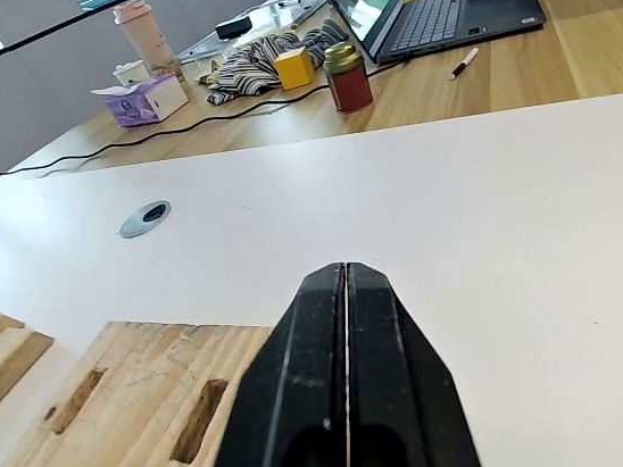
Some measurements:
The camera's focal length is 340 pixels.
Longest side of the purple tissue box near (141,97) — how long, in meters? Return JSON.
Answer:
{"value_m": 0.160}
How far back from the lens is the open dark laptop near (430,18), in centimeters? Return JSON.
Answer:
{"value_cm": 61.7}
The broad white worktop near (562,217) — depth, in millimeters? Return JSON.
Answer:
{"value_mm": 224}
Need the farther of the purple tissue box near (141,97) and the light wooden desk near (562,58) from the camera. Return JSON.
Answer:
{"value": "purple tissue box"}
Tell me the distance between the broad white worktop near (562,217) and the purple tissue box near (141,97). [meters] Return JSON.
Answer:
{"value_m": 0.758}
